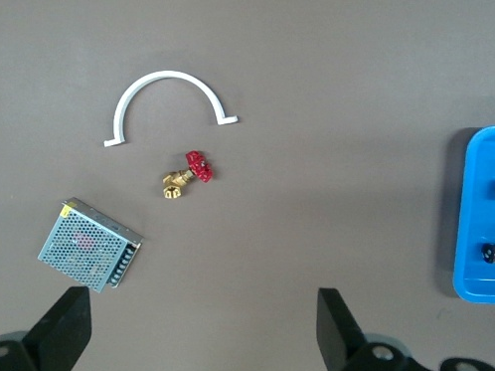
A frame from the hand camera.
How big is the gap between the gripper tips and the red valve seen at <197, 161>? 393 millimetres
